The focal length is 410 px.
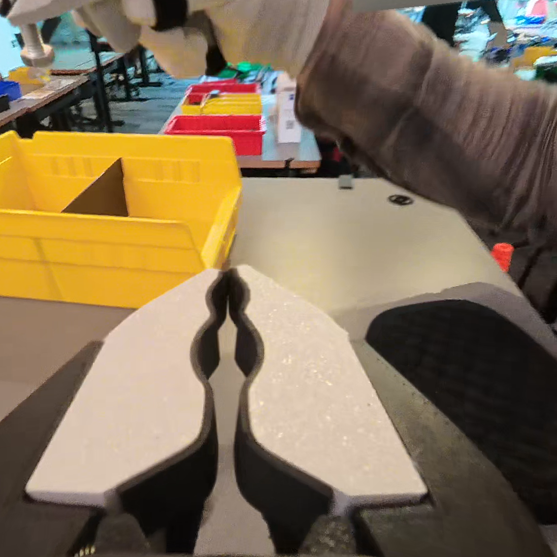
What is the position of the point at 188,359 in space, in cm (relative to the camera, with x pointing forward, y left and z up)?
(8.6, 2.0, -1.8)

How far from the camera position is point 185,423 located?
0.071m

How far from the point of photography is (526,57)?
3.529 metres

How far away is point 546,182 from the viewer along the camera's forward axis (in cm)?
37.2

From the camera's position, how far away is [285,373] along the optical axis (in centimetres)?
8.5

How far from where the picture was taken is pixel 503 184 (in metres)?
0.372

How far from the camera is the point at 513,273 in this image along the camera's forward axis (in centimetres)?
240.6

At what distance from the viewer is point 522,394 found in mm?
299

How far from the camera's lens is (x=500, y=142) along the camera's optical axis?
359mm

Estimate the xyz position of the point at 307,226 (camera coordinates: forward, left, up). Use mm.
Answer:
(530, -30, 62)

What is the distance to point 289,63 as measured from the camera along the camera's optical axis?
32.9 centimetres

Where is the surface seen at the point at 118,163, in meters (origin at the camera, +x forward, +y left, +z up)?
(0.481, 0.198, 0.136)

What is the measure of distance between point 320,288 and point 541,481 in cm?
23.2

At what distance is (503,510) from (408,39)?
336mm
